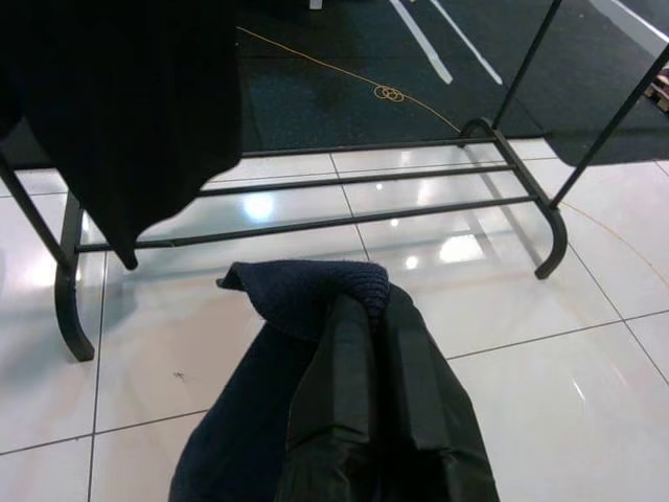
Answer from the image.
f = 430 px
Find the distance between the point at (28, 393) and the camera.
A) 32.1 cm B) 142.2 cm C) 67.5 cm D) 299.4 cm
C

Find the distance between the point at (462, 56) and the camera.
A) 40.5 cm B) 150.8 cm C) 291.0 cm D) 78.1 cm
B

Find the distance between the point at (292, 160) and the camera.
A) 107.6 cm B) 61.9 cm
A

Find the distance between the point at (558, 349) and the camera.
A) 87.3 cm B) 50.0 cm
A

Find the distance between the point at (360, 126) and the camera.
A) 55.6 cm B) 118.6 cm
B

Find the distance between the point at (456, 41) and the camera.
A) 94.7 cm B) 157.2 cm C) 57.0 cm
B

